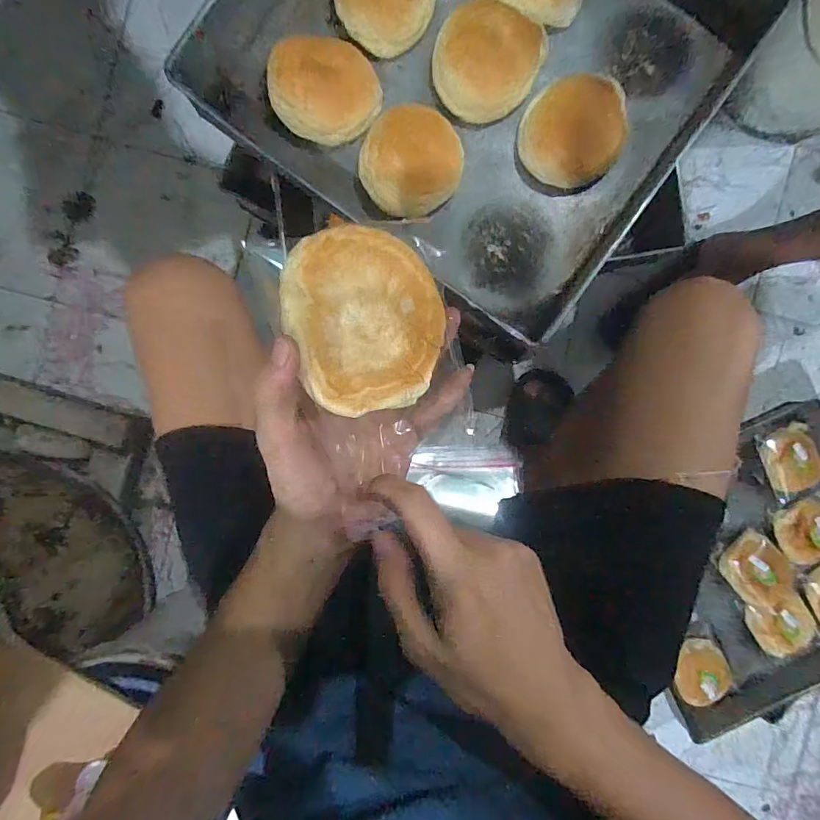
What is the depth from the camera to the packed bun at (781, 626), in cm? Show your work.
Edges: (757, 605), (782, 659)
Actual size across the view ≈ 9.6 cm
Size in pixels = √((782 − 757)² + (659 − 605)²) = 60 px
Focal length ≈ 460 px
Distance from the camera = focal length × actual size / size in pixels = 460 × 9.6 / 60 = 73.6 cm
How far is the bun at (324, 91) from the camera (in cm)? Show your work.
Edges: (267, 92), (383, 93)
Actual size across the view ≈ 10.8 cm
Size in pixels = √((383 − 267)² + (93 − 92)²) = 116 px
Distance from the camera = focal length × actual size / size in pixels = 460 × 10.8 / 116 = 42.8 cm
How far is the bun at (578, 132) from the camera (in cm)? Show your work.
Edges: (572, 75), (572, 191)
Actual size across the view ≈ 11.0 cm
Size in pixels = 191 − 75 = 116 px
Distance from the camera = focal length × actual size / size in pixels = 460 × 11.0 / 116 = 43.6 cm
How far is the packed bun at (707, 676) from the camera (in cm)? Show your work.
Edges: (702, 638), (702, 707)
Actual size across the view ≈ 11.1 cm
Size in pixels = 707 − 638 = 69 px
Distance from the camera = focal length × actual size / size in pixels = 460 × 11.1 / 69 = 74.0 cm
